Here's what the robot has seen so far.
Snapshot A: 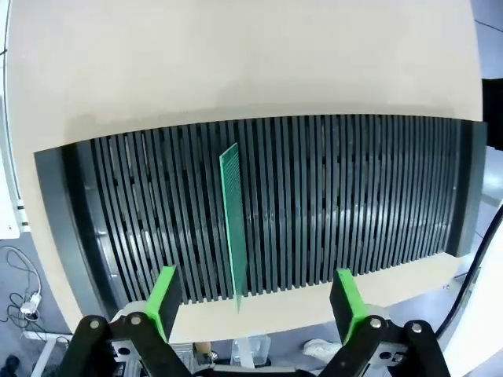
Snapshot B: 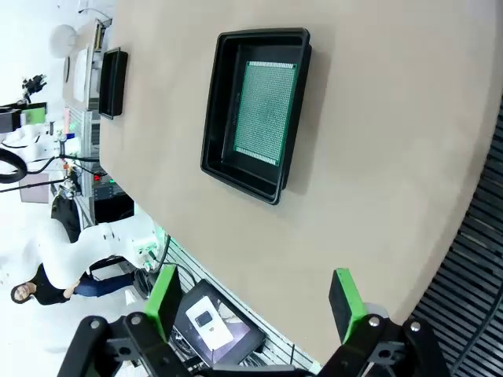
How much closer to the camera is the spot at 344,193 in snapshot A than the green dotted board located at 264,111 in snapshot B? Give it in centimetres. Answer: 6.2cm.
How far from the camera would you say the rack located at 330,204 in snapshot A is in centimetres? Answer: 27.1cm.
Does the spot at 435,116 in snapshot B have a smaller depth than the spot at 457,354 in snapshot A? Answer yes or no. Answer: Yes.
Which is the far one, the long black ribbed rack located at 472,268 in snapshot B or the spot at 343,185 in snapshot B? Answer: The spot at 343,185 in snapshot B.
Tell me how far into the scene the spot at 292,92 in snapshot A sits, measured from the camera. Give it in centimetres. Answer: 25.5cm.
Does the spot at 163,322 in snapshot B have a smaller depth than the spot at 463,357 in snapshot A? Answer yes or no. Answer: Yes.
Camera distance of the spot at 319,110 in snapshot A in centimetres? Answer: 26.4cm.
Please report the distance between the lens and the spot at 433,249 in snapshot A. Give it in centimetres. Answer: 31.5cm.
